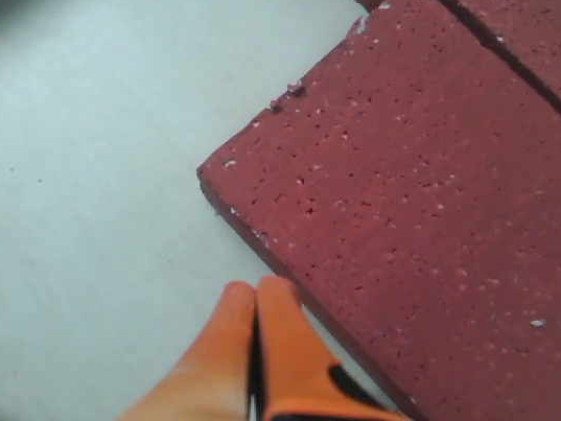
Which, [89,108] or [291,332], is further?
[89,108]

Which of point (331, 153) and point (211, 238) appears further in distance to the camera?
point (211, 238)

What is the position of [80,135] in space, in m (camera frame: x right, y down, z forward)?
(-0.091, -0.034, 0.231)

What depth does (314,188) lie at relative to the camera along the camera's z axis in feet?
0.62

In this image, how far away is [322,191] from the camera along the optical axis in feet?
0.62

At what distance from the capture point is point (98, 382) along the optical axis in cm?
21.4

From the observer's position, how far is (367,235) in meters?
0.19

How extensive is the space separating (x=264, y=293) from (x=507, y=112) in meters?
0.14

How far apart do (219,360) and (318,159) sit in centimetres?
11.8

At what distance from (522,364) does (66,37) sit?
23.4cm

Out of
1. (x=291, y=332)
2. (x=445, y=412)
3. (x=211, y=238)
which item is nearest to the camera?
(x=291, y=332)

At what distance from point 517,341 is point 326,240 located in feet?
0.24

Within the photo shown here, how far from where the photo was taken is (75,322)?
217 millimetres

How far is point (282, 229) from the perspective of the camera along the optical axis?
0.606 feet

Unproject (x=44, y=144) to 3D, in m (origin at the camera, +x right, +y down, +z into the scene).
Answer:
(-0.107, -0.030, 0.229)

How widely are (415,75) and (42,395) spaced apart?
195 millimetres

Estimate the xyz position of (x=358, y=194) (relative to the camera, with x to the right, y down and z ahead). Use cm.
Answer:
(2.9, -0.6, 18.9)

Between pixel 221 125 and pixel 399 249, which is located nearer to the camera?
pixel 399 249

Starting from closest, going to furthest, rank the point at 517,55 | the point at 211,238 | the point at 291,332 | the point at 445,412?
the point at 291,332 < the point at 445,412 < the point at 517,55 < the point at 211,238

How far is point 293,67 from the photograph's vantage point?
246 mm

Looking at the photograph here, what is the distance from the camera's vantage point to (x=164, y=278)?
0.22m

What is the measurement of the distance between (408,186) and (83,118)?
14.8 centimetres

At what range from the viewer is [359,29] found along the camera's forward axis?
0.657 ft
